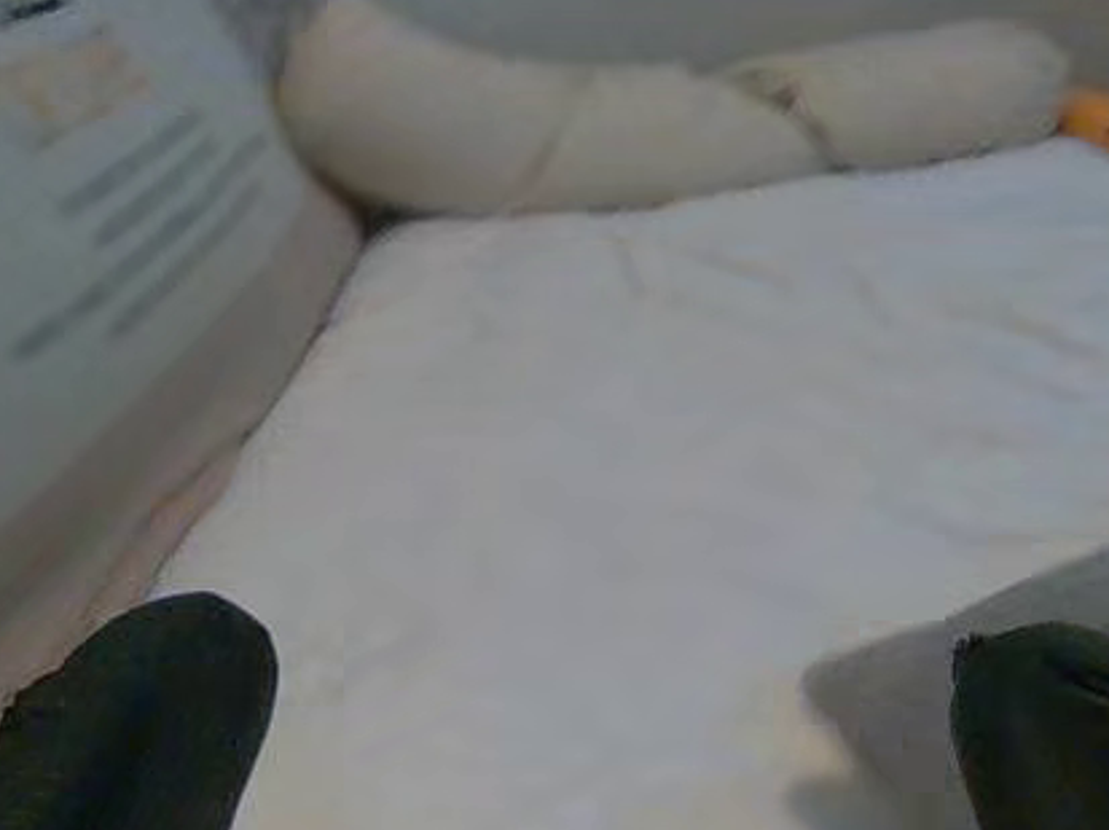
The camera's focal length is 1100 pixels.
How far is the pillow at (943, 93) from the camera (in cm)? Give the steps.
Physical size ~ 26.0 cm
Edges: (795, 116), (1066, 74)
Apparent size = sqrt((1066 - 795)**2 + (116 - 74)**2) = 274 px
Depth = focal length * physical size / apparent size = 1100 * 26.0 / 274 = 104.4 cm
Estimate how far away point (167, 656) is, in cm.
8.5
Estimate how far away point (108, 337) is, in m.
0.57
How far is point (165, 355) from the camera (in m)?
0.62
